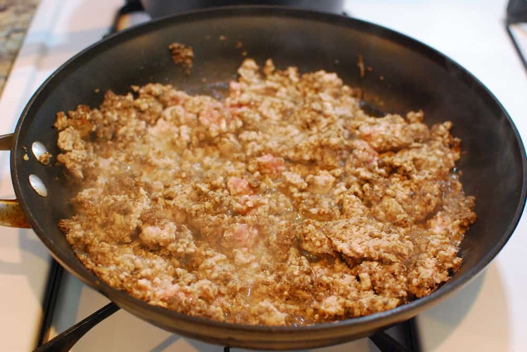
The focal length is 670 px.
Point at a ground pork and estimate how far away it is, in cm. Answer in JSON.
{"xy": [262, 199], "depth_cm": 38.9}
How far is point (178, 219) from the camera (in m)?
0.381
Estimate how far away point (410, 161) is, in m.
0.406
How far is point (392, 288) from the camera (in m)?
0.345
